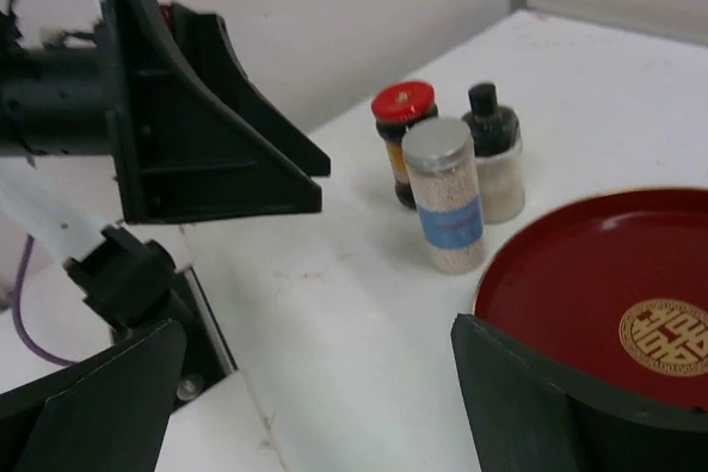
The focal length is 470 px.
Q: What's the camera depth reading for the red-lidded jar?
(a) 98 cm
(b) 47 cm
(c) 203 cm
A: b
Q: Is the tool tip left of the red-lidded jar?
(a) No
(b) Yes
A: b
